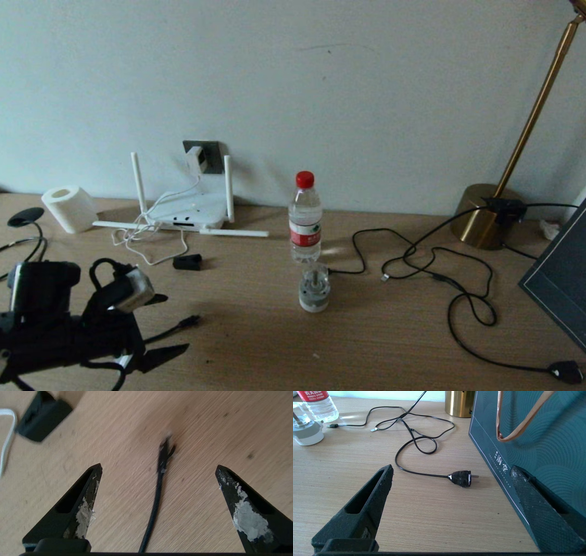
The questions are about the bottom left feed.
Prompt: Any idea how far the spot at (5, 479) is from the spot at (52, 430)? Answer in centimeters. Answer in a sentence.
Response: The 3D distance between the spot at (5, 479) and the spot at (52, 430) comes to 7.9 cm.

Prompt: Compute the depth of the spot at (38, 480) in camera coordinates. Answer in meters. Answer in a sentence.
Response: The spot at (38, 480) sits 0.168 m from the camera.

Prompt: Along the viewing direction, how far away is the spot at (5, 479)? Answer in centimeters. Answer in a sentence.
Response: Along the camera's viewing axis, the spot at (5, 479) is 17.5 cm out.

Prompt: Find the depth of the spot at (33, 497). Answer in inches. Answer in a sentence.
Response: The spot at (33, 497) sits 6.6 in from the camera.

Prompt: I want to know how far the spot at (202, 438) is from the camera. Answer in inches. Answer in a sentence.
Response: The distance between the lens and the spot at (202, 438) is 5.9 in.

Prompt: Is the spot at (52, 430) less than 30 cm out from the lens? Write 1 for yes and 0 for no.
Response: 1

